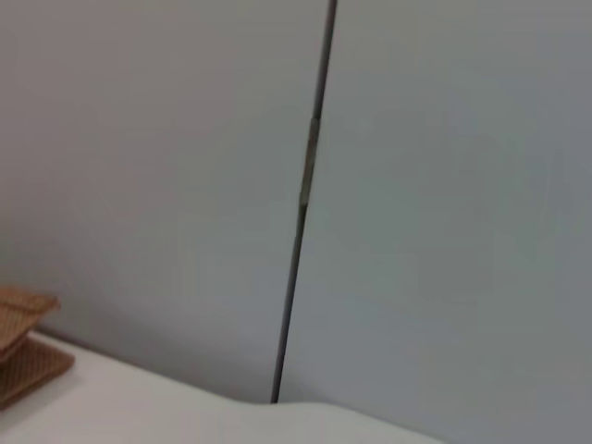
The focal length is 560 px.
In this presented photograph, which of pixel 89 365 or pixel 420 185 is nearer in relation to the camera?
pixel 420 185

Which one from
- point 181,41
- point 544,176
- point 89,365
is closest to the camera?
point 544,176

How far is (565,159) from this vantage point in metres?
0.235

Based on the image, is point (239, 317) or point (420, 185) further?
point (239, 317)

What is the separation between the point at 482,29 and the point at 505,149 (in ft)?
0.166

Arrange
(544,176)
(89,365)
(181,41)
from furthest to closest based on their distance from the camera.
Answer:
(89,365) → (181,41) → (544,176)

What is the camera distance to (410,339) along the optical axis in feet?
0.937

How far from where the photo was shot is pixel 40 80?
0.315m

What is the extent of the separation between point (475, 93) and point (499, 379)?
138 millimetres

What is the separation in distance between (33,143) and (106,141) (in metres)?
0.052

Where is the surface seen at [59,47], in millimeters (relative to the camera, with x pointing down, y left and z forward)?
(-95, 131, 305)

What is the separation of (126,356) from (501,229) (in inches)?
9.45

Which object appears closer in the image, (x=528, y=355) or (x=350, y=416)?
(x=528, y=355)

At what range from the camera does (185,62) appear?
0.923ft

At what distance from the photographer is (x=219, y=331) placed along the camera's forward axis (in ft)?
1.071

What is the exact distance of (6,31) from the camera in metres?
0.312

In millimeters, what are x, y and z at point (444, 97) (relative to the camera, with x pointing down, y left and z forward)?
(-54, -62, 244)

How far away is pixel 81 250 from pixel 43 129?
7.4 centimetres

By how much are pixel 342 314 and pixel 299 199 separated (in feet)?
0.216

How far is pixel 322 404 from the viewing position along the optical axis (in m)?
0.317

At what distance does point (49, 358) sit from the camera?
0.335 meters

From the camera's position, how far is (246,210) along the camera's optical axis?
29.5 cm

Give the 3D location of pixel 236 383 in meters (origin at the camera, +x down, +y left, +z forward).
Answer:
(0.095, 0.039, 0.334)
